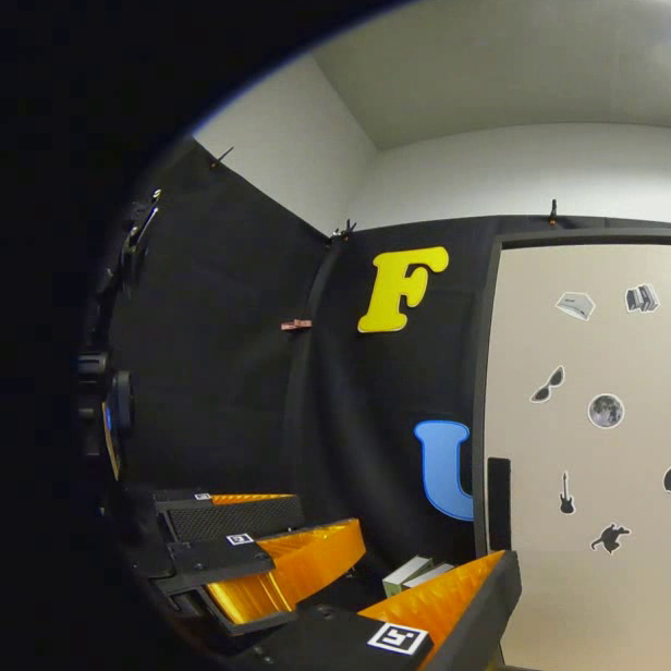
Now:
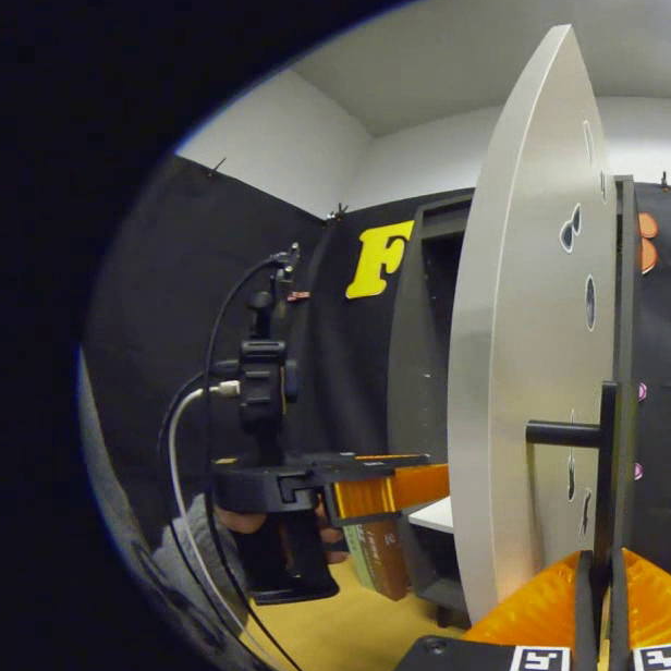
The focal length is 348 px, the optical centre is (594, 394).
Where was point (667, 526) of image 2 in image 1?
out of view
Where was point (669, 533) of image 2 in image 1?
out of view
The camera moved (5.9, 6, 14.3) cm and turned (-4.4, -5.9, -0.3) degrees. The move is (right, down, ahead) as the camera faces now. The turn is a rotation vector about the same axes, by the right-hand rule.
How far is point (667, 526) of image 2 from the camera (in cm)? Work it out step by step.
In image 1: out of view, so can't triangulate
Estimated depth ≈ 72.9 cm
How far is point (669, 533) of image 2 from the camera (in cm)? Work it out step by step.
In image 1: out of view, so can't triangulate
Estimated depth ≈ 73.0 cm
